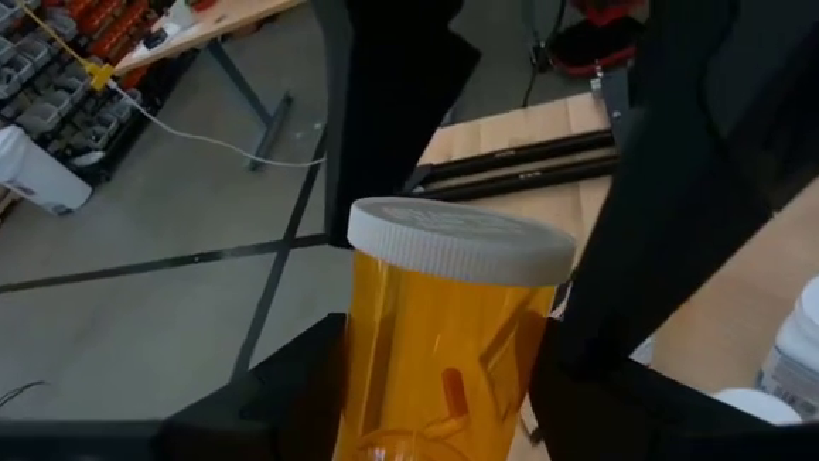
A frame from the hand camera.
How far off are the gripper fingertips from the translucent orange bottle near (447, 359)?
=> 2.8 cm.
